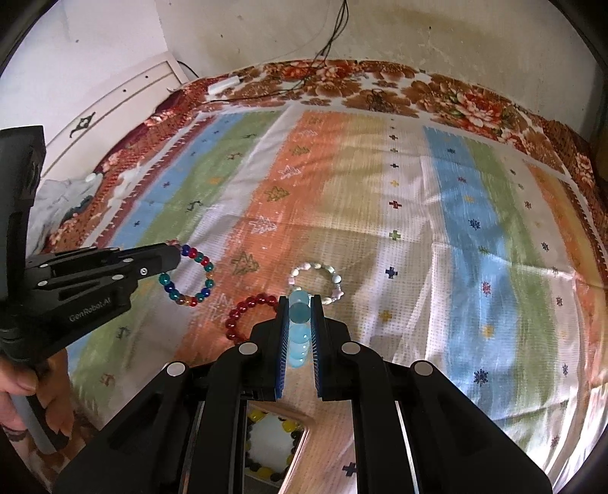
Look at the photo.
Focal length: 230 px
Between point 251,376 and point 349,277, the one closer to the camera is point 251,376.
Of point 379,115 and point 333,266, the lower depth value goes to point 333,266.
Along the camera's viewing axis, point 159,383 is 51 millimeters out.
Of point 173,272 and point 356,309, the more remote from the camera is point 173,272.
